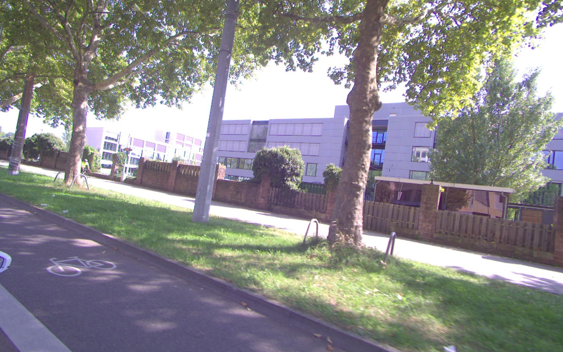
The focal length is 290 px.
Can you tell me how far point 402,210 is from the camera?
13.9 metres

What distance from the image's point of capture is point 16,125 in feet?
59.5

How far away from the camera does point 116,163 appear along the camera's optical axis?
28.5 meters

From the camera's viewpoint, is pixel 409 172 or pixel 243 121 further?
pixel 243 121

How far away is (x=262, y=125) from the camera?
209ft

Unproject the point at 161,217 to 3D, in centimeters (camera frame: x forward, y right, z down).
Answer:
(906, -379, 102)

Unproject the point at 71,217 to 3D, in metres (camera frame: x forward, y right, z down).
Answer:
(6.83, -4.98, 0.77)

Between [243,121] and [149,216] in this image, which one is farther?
[243,121]

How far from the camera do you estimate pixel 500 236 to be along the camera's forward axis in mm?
11850

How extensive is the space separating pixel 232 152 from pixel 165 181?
43.2 meters

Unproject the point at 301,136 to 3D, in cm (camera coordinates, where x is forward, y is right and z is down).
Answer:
(5725, 365, -896)

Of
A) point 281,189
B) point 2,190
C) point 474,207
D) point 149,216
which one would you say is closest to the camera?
point 149,216

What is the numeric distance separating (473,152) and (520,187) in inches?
174

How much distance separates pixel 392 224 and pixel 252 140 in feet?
173

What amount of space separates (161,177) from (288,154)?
1235 centimetres

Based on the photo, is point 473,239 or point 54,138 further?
point 54,138

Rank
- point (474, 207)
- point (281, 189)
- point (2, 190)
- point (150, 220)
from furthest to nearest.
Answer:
point (281, 189) → point (474, 207) → point (2, 190) → point (150, 220)

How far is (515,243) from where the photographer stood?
11564 millimetres

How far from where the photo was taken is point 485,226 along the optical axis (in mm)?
12099

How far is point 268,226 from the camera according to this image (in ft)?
36.7

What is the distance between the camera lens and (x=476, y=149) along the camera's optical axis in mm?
21642

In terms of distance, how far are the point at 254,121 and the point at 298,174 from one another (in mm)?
49234

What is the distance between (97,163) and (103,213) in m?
27.4
